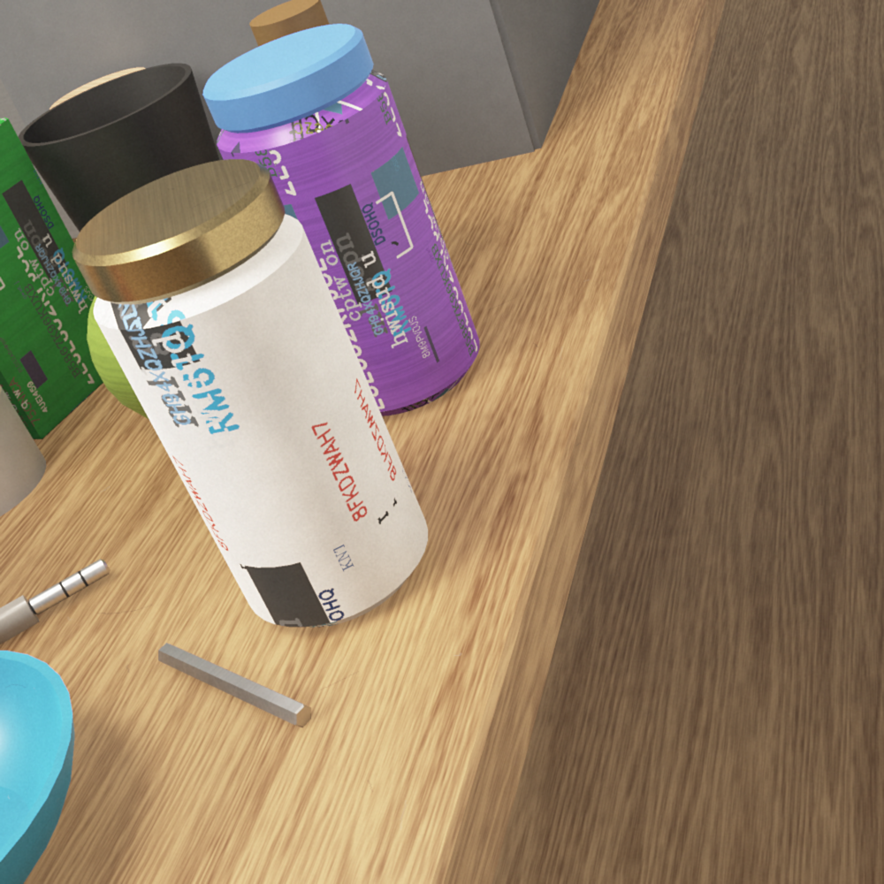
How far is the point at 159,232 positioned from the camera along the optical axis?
32.7cm

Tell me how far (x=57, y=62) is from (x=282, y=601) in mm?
442

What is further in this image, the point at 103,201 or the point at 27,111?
the point at 27,111

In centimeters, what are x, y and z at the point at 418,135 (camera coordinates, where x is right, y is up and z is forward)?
(-1.3, 16.5, 67.7)

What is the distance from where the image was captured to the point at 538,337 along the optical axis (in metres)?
0.501

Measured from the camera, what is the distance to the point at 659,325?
1974 mm

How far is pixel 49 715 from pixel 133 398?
0.555 ft

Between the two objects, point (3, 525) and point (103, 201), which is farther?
point (103, 201)

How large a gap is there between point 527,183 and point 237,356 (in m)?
0.333

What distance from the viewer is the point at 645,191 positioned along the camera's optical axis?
22.96 inches

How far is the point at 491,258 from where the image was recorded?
57.6 cm

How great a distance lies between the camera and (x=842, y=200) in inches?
83.37

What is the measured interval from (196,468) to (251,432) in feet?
0.077

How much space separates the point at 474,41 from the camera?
639mm

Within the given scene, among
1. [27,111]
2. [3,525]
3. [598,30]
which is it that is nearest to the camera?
[3,525]

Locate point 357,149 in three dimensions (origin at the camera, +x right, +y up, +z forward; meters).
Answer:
(-0.029, 0.100, 0.429)

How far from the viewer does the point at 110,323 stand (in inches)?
13.35
